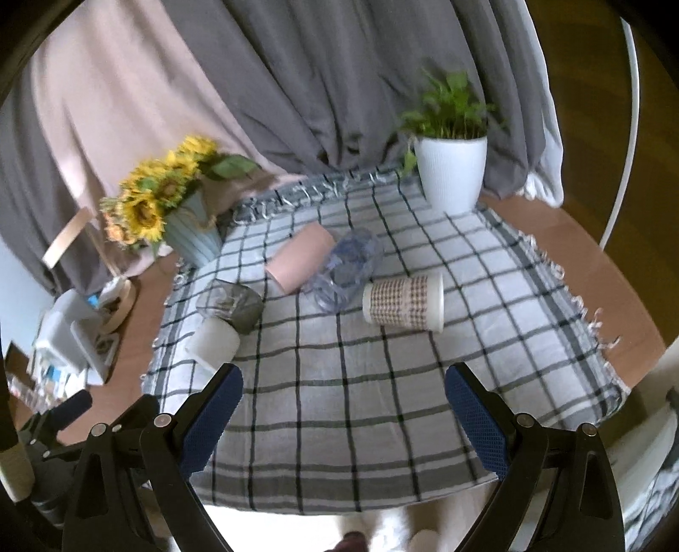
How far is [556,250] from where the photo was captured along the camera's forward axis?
1.142 feet

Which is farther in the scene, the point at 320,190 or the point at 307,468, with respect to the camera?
the point at 320,190

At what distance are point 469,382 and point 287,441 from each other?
243 mm

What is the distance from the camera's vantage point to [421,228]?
0.446m

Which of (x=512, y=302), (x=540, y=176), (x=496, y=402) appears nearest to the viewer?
(x=496, y=402)

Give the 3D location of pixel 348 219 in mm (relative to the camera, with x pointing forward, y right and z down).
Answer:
(513, 11, -146)

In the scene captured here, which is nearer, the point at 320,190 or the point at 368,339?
the point at 368,339

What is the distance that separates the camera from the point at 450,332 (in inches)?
11.97

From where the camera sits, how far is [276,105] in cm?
41.0

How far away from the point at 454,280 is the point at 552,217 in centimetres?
31.5

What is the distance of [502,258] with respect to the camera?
359 mm

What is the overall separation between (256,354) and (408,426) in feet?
0.735

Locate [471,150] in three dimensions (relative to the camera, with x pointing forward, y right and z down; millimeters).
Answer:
(346, 210, -233)

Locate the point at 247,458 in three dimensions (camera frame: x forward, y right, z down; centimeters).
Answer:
(24.9, -11.3, 19.6)

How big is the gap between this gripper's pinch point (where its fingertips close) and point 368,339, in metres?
0.201

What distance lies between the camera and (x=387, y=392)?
0.274 m

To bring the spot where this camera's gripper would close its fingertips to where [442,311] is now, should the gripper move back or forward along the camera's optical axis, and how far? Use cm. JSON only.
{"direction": "forward", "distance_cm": 13.8}

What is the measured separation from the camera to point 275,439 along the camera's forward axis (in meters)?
0.261

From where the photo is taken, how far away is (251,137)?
0.532 m

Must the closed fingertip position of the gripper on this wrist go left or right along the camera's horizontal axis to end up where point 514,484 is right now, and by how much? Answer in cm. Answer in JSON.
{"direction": "right", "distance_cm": 4.1}

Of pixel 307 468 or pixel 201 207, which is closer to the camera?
pixel 307 468

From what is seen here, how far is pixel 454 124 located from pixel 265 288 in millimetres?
447

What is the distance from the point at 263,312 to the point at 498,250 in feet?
1.291

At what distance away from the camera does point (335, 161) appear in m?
0.553

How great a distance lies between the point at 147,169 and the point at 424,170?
52.6 cm

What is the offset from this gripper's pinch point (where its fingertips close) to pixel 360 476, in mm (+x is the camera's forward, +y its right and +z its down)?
(88, 17, 150)

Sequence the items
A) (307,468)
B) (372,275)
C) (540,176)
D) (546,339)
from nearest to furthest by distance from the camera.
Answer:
(307,468), (546,339), (372,275), (540,176)
